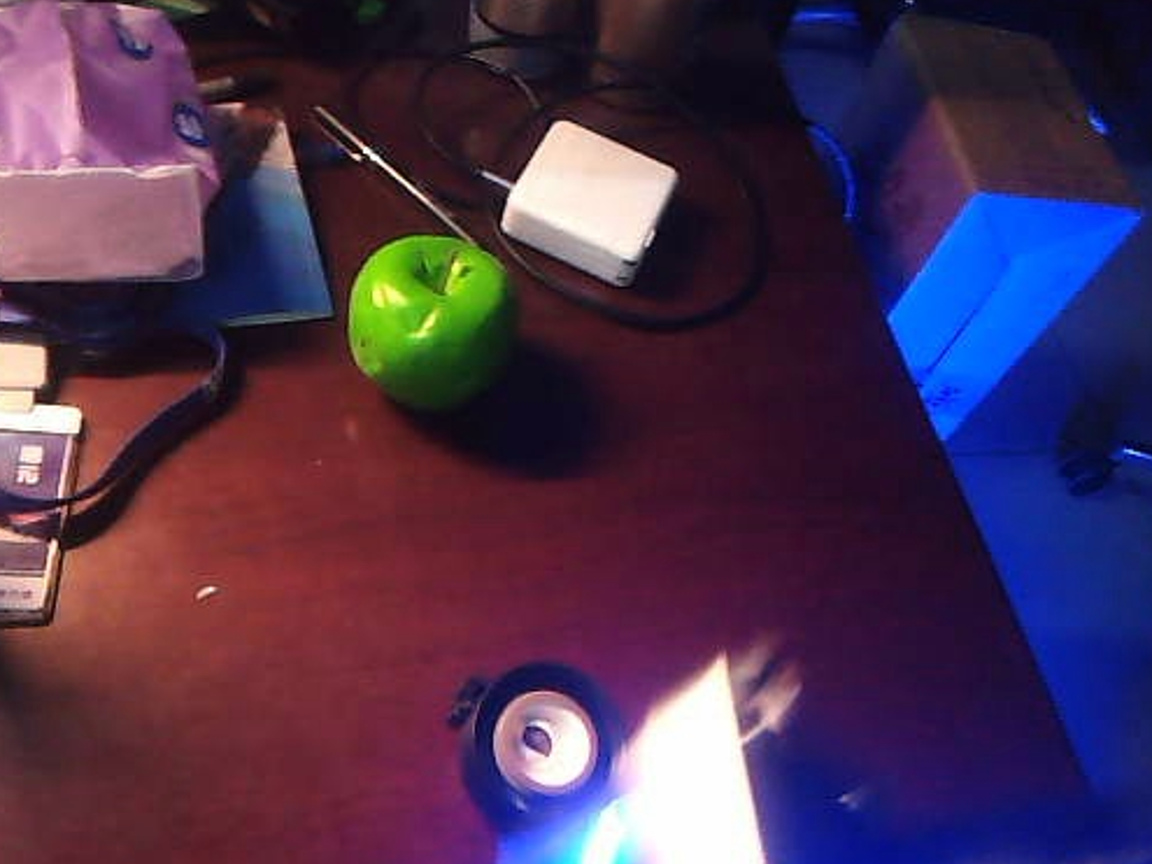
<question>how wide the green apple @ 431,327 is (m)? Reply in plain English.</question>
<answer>Width-wise, the green apple @ 431,327 comes in at 0.076 meters.</answer>
